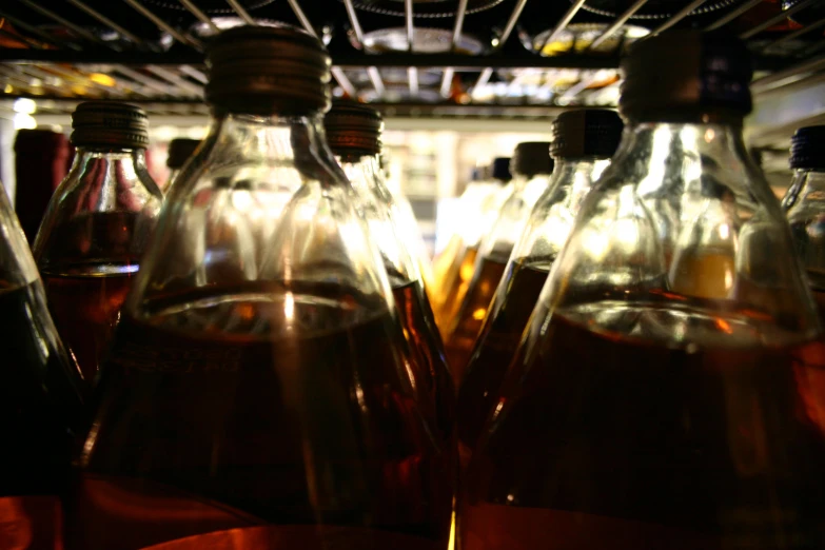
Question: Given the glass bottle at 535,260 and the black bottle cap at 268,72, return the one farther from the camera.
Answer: I think the glass bottle.

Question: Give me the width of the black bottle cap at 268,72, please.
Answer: About 2.8 centimeters, judging by the image.

